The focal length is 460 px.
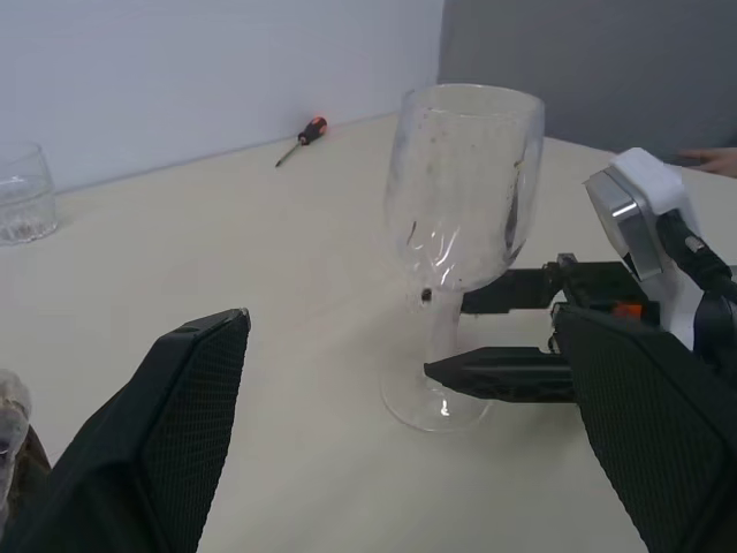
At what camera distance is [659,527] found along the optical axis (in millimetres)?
69

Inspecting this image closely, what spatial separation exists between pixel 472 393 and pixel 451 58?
82.3 cm

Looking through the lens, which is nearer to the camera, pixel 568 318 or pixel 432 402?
pixel 568 318

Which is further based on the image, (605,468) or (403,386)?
(403,386)

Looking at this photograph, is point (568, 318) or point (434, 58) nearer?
point (568, 318)

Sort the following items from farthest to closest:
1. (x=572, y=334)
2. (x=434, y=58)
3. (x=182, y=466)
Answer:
(x=434, y=58)
(x=572, y=334)
(x=182, y=466)

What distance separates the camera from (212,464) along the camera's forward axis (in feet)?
0.259

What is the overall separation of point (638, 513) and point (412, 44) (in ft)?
2.955

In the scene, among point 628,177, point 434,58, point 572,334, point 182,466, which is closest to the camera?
point 182,466

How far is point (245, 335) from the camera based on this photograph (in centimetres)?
10.3

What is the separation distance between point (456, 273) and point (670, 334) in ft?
0.389

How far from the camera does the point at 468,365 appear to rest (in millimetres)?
202

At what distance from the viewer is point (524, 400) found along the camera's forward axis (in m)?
0.196

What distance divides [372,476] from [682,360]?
196mm

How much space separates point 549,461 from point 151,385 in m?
0.233

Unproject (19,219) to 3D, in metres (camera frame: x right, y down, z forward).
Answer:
(-0.327, -0.059, 0.425)

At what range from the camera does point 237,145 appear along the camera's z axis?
0.667 m

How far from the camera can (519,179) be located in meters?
0.173

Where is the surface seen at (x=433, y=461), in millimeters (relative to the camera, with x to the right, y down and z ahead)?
(37, 97, 245)

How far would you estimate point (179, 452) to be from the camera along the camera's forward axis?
66 millimetres

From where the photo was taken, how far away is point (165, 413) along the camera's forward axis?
0.205 feet

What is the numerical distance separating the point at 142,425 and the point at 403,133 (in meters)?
0.161

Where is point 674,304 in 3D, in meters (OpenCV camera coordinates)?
(0.128, 0.010, 0.187)
